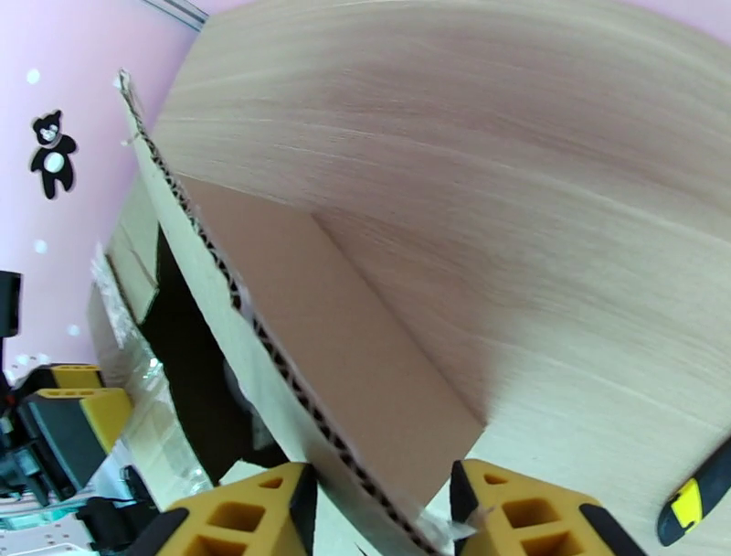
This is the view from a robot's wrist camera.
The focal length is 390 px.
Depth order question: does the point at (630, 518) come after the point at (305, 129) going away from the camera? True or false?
False.
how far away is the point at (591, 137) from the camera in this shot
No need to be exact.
9 in.
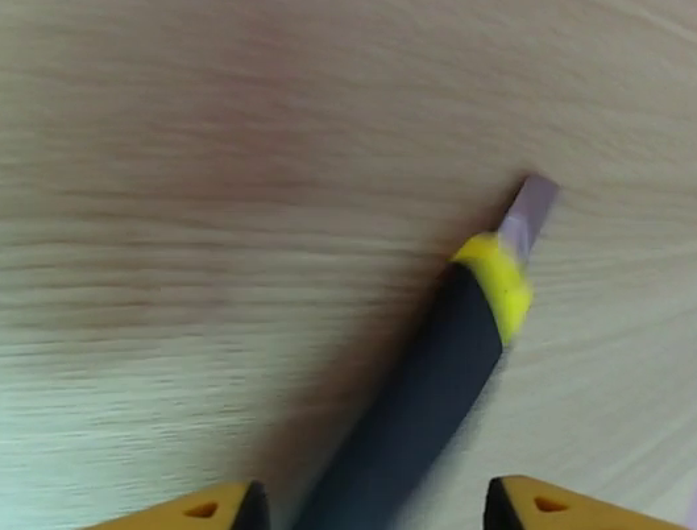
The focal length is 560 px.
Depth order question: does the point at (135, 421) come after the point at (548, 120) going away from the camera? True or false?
False.
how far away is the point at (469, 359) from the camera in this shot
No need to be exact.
6 in.
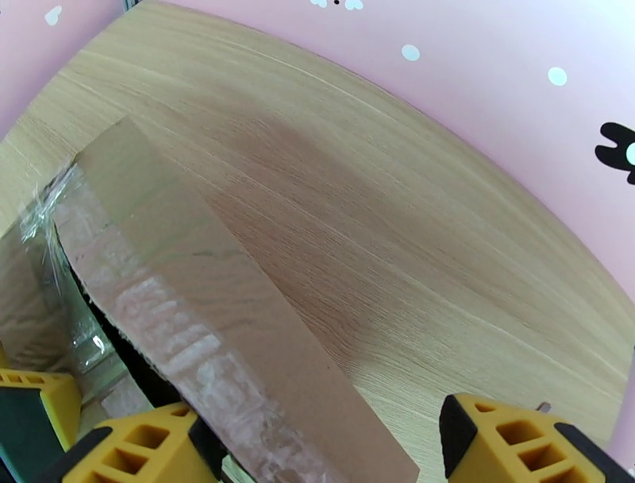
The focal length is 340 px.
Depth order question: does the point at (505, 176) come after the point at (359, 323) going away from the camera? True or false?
True.
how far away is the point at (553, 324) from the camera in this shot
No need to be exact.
14 in.
